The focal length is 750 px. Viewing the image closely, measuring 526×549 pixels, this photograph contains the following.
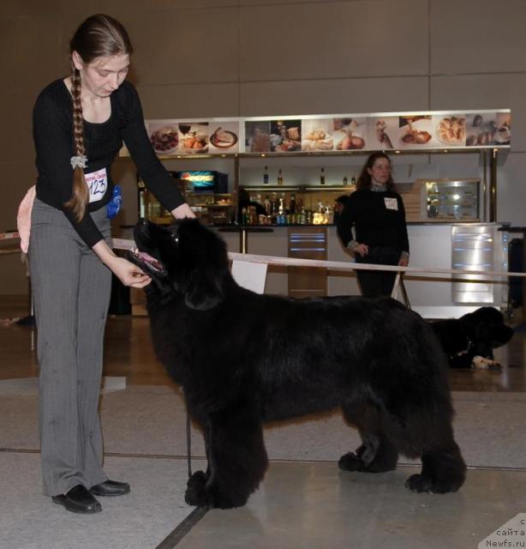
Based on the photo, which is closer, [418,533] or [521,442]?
[418,533]

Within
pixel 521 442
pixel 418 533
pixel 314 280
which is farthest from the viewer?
pixel 314 280

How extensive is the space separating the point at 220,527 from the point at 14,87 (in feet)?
46.3

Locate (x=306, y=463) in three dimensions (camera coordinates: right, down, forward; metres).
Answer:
(0.20, 0.89, 3.54)

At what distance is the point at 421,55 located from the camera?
1348 cm

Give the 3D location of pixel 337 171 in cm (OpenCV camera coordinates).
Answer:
(136, -188, 1384)

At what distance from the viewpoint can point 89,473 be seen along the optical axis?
3062 mm

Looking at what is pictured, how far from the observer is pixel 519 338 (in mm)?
8938

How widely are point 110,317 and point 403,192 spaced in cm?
556

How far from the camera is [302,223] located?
38.3 ft

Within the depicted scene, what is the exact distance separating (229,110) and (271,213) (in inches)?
88.4

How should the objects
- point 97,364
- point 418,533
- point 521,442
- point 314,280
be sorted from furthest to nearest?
point 314,280, point 521,442, point 97,364, point 418,533

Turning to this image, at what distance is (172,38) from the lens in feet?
46.9

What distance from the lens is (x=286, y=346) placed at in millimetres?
2918

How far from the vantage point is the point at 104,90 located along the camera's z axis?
109 inches

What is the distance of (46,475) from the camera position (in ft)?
9.45

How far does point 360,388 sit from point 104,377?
11.1 feet

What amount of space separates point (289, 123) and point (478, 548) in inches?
422

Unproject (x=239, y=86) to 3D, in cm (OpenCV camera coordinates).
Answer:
(-44, -353, 1413)

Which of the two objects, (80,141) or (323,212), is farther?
(323,212)

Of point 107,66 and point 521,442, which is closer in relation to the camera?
point 107,66

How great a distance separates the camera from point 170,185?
322 cm

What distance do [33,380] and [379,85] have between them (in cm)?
967
